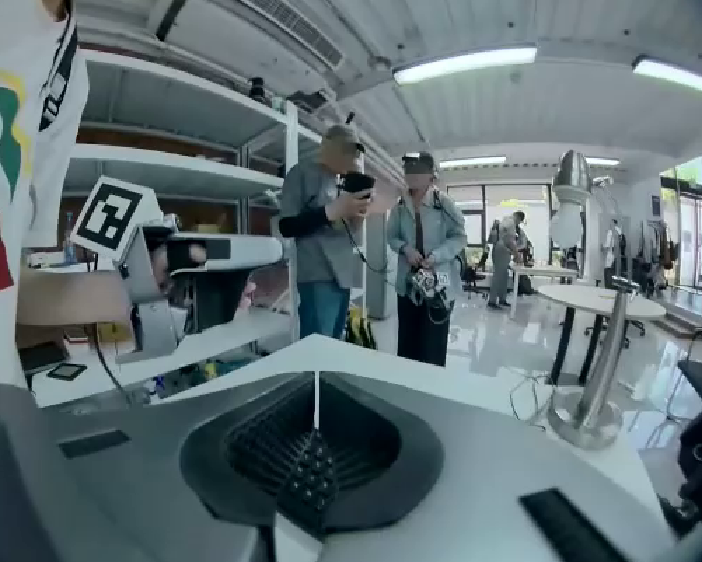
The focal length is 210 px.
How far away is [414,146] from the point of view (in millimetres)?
3199

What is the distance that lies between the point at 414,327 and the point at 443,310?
0.772 feet

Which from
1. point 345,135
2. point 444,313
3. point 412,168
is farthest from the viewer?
point 444,313

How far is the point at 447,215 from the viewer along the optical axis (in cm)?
110.1

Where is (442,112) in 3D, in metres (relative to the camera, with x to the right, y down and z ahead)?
(1.280, -2.175, 2.242)

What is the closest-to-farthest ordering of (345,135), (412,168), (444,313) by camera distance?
(345,135) → (412,168) → (444,313)

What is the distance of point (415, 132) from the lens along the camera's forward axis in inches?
111.89

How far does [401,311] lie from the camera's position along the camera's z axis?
1.413m

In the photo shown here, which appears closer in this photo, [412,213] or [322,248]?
[322,248]

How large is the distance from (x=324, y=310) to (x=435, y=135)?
342.6 cm

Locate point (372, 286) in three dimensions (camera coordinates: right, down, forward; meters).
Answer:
(0.291, 0.080, 2.927)

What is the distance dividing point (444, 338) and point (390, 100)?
8.805 feet

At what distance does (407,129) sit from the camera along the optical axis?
277.8cm

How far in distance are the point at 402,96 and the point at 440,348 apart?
8.849ft

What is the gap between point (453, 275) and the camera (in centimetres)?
117.0

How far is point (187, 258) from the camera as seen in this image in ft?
0.383

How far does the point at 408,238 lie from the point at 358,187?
0.612 meters

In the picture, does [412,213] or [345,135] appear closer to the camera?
[345,135]

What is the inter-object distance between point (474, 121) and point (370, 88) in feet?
5.369

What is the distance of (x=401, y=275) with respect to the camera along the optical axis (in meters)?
1.333

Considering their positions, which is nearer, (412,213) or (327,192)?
(327,192)

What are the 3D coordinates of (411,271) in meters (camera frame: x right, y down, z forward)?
(0.360, -0.056, 1.252)

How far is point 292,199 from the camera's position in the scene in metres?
0.851
